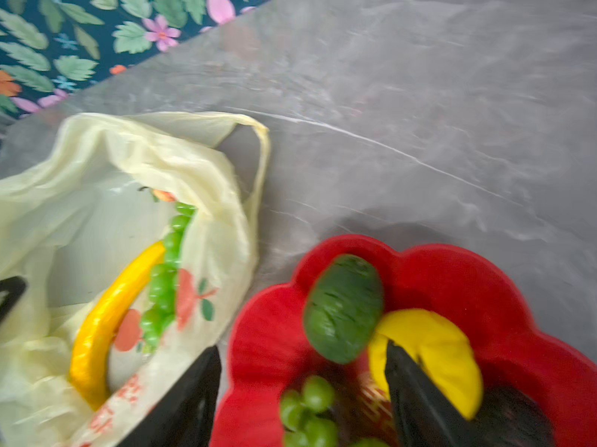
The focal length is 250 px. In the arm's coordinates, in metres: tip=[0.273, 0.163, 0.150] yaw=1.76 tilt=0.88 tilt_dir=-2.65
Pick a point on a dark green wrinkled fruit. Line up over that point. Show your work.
Dark green wrinkled fruit: at (345, 300)
Spot straight below the gripper: (339, 340)
Offset right in the image: about 0.007 m
Offset up in the image: about 0.024 m
Image right, in the arm's axes = (cos(yaw), sin(yaw)) = (cos(1.76), sin(1.76)) = (-0.188, 0.982)
Image up, in the arm's axes = (-sin(yaw), cos(yaw)) = (-0.982, -0.188)
Move = offset right * image right + offset up * image up = 0.007 * (-0.188, 0.982) + 0.024 * (-0.982, -0.188) = (-0.025, 0.002) m
Target = tip + move = (0.273, 0.163) + (-0.025, 0.002) = (0.248, 0.165) m
Length of the move = sqrt((-0.025)^2 + 0.002^2) = 0.025 m
Lined up already (within 0.02 m)? 0.025 >= 0.02, so no
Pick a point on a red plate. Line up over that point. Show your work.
Red plate: at (439, 278)
Spot straight below the gripper: (339, 340)
Offset right in the image: about 0.072 m
Offset up in the image: about 0.039 m
Image right, in the arm's axes = (cos(yaw), sin(yaw)) = (cos(1.76), sin(1.76)) = (-0.188, 0.982)
Image up, in the arm's axes = (-sin(yaw), cos(yaw)) = (-0.982, -0.188)
Move = offset right * image right + offset up * image up = 0.072 * (-0.188, 0.982) + 0.039 * (-0.982, -0.188) = (-0.052, 0.063) m
Target = tip + move = (0.273, 0.163) + (-0.052, 0.063) = (0.221, 0.226) m
Length of the move = sqrt((-0.052)^2 + 0.063^2) = 0.082 m
Lined up already (within 0.02 m)? 0.082 >= 0.02, so no
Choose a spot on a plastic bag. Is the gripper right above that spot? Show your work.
Plastic bag: at (39, 239)
Spot straight below the gripper: (339, 340)
Offset right in the image: about -0.351 m
Offset up in the image: about 0.097 m
Image right, in the arm's axes = (cos(yaw), sin(yaw)) = (cos(1.76), sin(1.76)) = (-0.188, 0.982)
Image up, in the arm's axes = (-sin(yaw), cos(yaw)) = (-0.982, -0.188)
Move = offset right * image right + offset up * image up = -0.351 * (-0.188, 0.982) + 0.097 * (-0.982, -0.188) = (-0.029, -0.363) m
Target = tip + move = (0.273, 0.163) + (-0.029, -0.363) = (0.244, -0.200) m
Length of the move = sqrt((-0.029)^2 + (-0.363)^2) = 0.364 m
Lined up (within 0.02 m)? 0.364 >= 0.02, so no
